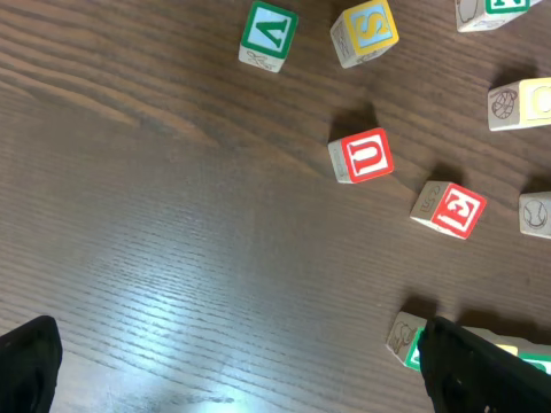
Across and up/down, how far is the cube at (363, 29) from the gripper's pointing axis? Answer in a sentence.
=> Go 80 millimetres right and 70 millimetres up.
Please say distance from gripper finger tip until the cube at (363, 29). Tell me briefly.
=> Approximately 218 millimetres.
